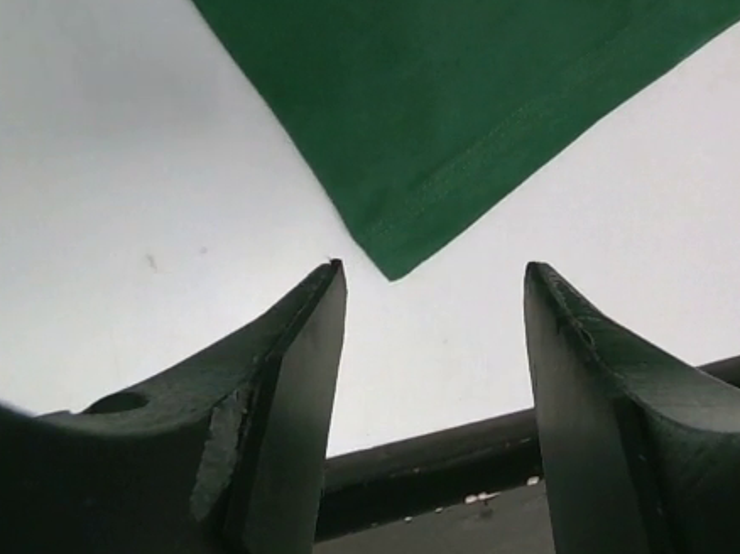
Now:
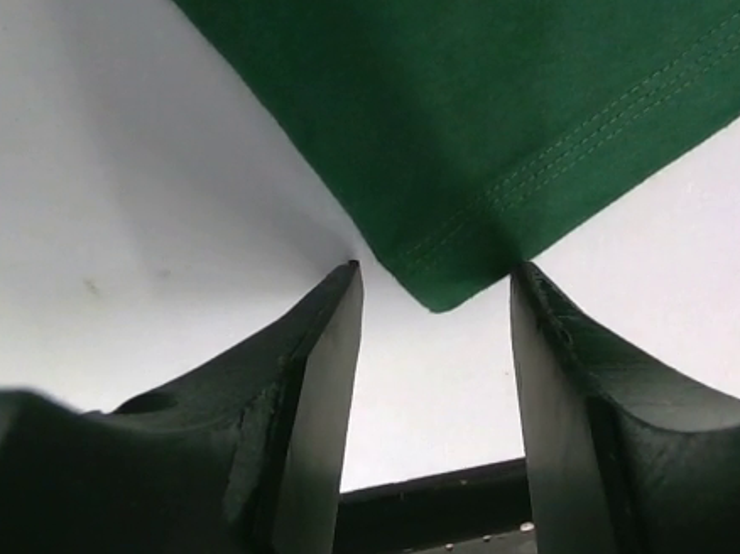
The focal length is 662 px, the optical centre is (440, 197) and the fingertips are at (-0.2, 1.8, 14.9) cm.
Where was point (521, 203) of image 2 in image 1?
[448, 193]
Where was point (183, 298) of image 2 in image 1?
[218, 270]
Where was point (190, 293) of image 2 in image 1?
[222, 265]
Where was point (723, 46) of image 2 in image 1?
[565, 86]
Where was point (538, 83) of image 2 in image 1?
[453, 109]
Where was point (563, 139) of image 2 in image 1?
[471, 148]
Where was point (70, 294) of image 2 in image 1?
[133, 268]
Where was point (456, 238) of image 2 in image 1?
[406, 218]
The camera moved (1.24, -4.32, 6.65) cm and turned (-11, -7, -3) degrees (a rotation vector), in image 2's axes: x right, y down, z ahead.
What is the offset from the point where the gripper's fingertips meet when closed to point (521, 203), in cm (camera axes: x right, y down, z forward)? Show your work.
Same point in image 1: (448, 193)
Lens distortion: small
Corrected for the turn = (448, 193) rotated by (11, 7, 3) degrees = (534, 66)
Shift in y = 66 - 203 = -137 px
Pixels from centre = 66 - 197 = -131 px
Depth = (focal length · move down - pixels from centre · move ahead) / shift = (662 · (-4.32) - (-131) · 6.65) / (-137) = (-2859.84 - (-871.15)) / (-137) = -1988.69 / (-137) = 14.5 cm
Right of the camera = (x - centre x) · depth / focal length = (521 - 440) · 14.5 / 662 = 1.8 cm
Down from the camera = (y - centre y) · depth / focal length = (203 - 197) · 14.5 / 662 = 0.1 cm
Offset = (right, down, depth) - fingertips = (1.8, 0.1, 14.5) - (-0.2, 1.8, 14.9) = (2.0, -1.7, -0.4) cm
Between the fingers? maybe
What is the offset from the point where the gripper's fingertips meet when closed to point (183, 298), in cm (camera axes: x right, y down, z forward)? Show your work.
Same point in image 1: (218, 270)
Lens distortion: small
Corrected for the turn = (218, 270) rotated by (11, 7, 3) degrees = (305, 133)
Shift in y = 133 - 298 = -165 px
Pixels from centre = 133 - 197 = -64 px
Depth = (focal length · move down - pixels from centre · move ahead) / shift = (662 · (-4.32) - (-64) · 6.65) / (-165) = (-2859.84 - (-425.6)) / (-165) = -2434.24 / (-165) = 14.8 cm
Right of the camera = (x - centre x) · depth / focal length = (183 - 440) · 14.8 / 662 = -5.7 cm
Down from the camera = (y - centre y) · depth / focal length = (298 - 197) · 14.8 / 662 = 2.3 cm
Offset = (right, down, depth) - fingertips = (-5.7, 2.3, 14.8) - (-0.2, 1.8, 14.9) = (-5.5, 0.5, -0.1) cm
Between the fingers? no
